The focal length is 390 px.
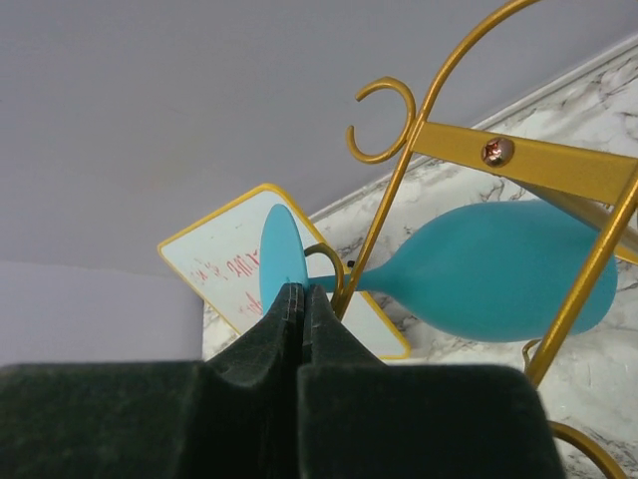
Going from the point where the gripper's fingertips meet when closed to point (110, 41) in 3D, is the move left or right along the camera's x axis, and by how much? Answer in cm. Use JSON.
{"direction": "left", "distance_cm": 18.0}

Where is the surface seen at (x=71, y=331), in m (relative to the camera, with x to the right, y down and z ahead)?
(-0.551, 0.196, 0.849)

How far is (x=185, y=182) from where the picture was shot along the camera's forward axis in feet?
1.890

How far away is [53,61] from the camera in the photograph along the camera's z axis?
1.145ft

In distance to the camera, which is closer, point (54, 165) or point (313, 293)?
point (313, 293)

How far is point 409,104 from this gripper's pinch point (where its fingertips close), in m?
0.082

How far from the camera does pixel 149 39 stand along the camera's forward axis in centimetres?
34.1

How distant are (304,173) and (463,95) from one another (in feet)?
0.784

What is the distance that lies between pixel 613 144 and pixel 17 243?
0.949 meters

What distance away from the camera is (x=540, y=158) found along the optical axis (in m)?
0.108

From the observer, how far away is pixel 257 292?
56.8 centimetres

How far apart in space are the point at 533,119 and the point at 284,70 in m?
0.292

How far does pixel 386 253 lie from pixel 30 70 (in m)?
0.461

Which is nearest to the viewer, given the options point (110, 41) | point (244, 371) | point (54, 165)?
point (244, 371)

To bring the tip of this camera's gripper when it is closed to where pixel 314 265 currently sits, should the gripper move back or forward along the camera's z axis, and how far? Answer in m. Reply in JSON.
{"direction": "forward", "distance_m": 0.288}

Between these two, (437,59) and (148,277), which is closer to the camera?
(437,59)

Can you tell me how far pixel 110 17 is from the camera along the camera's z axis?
0.318 meters

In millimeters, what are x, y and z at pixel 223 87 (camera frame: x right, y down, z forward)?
(-102, -161, 404)

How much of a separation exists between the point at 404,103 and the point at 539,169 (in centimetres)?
38.3

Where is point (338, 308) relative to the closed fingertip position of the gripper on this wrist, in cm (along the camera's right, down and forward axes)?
(1.2, 0.6, 0.2)

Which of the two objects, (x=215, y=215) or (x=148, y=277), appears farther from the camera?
(x=148, y=277)

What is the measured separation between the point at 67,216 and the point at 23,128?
254 mm

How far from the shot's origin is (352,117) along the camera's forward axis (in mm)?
472

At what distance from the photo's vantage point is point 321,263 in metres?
0.435

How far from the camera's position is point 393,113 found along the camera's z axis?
1.560 ft

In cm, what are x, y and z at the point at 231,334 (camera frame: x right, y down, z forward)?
(-20.3, 20.7, 87.7)

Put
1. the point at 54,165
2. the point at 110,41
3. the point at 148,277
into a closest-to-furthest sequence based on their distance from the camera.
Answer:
1. the point at 110,41
2. the point at 54,165
3. the point at 148,277
